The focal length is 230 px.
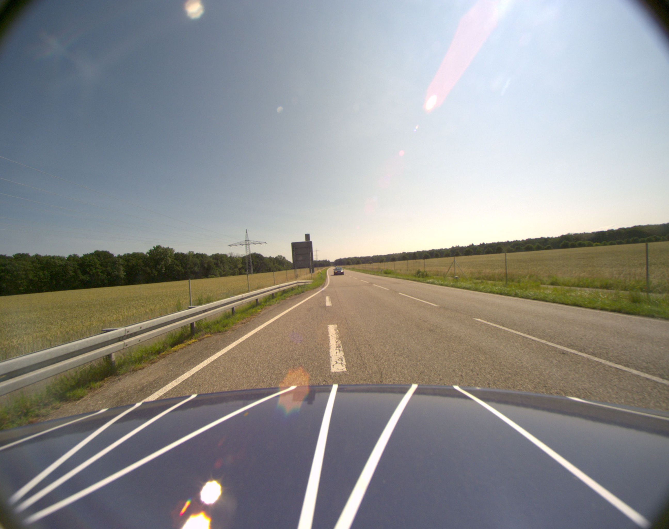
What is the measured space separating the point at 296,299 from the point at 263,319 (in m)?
4.46

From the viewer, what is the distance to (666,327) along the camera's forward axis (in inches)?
224

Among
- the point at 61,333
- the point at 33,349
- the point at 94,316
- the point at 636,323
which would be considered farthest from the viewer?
the point at 94,316

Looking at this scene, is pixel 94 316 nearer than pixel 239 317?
No

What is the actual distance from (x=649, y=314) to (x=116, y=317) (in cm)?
2237

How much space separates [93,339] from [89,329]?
1.51 feet

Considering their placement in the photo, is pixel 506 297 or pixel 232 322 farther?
pixel 506 297

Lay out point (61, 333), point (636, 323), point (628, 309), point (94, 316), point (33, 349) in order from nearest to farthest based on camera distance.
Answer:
point (636, 323) → point (628, 309) → point (33, 349) → point (61, 333) → point (94, 316)

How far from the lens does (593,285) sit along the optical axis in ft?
42.5

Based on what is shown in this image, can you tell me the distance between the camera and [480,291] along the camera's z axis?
501 inches

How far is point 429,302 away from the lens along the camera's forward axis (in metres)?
11.3

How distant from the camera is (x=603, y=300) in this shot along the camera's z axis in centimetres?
879

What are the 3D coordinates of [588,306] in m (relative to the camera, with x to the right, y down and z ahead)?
(8.28, 1.30, 7.68)

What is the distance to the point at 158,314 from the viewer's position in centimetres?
1423

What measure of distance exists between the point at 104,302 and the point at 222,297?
728 inches

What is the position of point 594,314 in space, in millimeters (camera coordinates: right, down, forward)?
(7894, 1437, 7184)

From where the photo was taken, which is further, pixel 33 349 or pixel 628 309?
pixel 33 349

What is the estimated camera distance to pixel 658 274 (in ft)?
46.0

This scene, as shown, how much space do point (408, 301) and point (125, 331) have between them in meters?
14.4

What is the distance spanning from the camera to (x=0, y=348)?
771 centimetres

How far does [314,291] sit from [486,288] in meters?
11.0

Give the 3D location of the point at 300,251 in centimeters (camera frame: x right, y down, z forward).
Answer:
(-442, -191, 2967)

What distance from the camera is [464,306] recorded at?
987cm
